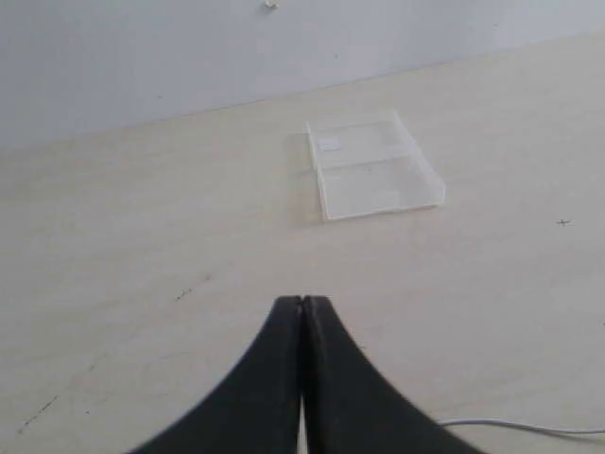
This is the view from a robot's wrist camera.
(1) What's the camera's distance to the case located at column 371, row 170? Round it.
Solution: Seen from the camera, the case located at column 371, row 170 lies at a depth of 19 in.
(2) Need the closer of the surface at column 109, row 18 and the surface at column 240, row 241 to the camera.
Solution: In the depth comparison of the surface at column 109, row 18 and the surface at column 240, row 241, the closer one is the surface at column 240, row 241.
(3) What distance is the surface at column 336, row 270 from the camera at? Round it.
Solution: Relative to the camera, the surface at column 336, row 270 sits at a depth of 15 in.
